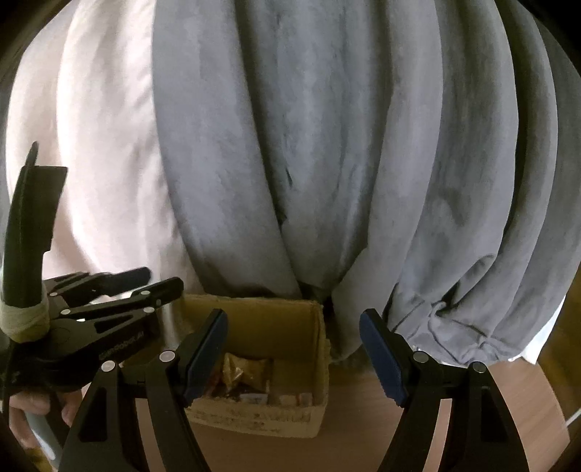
| shallower of the surface at (109, 284) and the surface at (256, 301) | the surface at (109, 284) |
| real distance the surface at (224, 204) to the surface at (243, 315) | 15.6 cm |
| depth at the surface at (391, 98) | 14.2 cm |
| the surface at (243, 315) depth from viewpoint | 29.6 cm |
| distance from the surface at (109, 284) to the surface at (208, 264) | 19.2 cm |
| the surface at (208, 264) depth from viewpoint | 33.0 cm |
| dist the surface at (256, 301) to the surface at (455, 185) | 29.7 cm |
